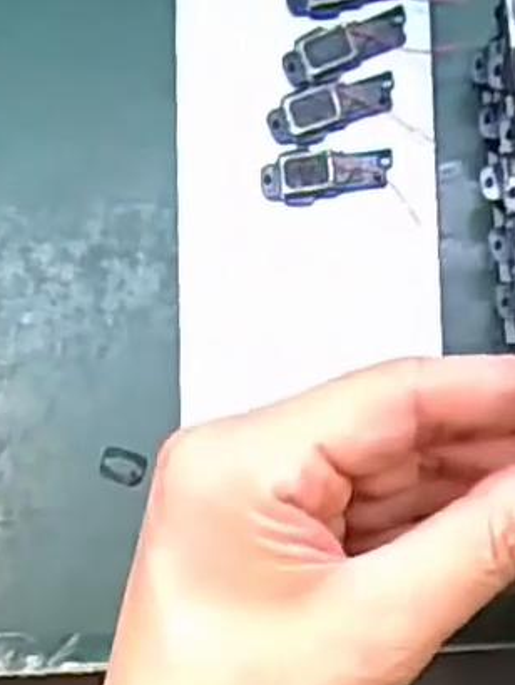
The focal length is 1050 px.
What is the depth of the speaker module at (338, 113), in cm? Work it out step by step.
Edge pixels: (268, 128), (393, 86)
Actual size ≈ 4.1 cm
Size in the image = √((393 − 268)² + (128 − 86)²) = 132 px
Distance from the camera = focal length × actual size ÷ size in the image = 1050 × 4.1 ÷ 132 = 32.6 cm
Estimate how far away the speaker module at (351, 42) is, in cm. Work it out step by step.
Edge pixels: (283, 67), (404, 27)
Actual size ≈ 4.0 cm
Size in the image = √((404 − 283)² + (67 − 27)²) = 127 px
Distance from the camera = focal length × actual size ÷ size in the image = 1050 × 4.0 ÷ 127 = 33.1 cm
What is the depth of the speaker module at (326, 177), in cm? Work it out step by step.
Edge pixels: (260, 180), (388, 174)
Actual size ≈ 3.9 cm
Size in the image = √((388 − 260)² + (180 − 174)²) = 128 px
Distance from the camera = focal length × actual size ÷ size in the image = 1050 × 3.9 ÷ 128 = 32.0 cm
